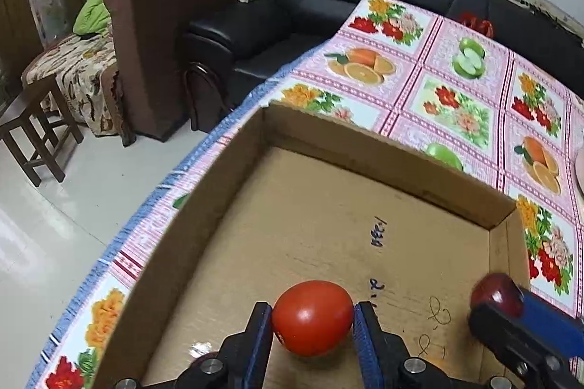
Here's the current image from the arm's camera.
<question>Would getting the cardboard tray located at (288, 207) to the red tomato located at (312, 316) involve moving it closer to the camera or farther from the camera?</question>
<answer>closer</answer>
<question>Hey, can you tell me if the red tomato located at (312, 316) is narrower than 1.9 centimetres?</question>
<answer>no</answer>
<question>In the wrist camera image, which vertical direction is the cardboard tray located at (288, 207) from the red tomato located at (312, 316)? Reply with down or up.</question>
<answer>up</answer>
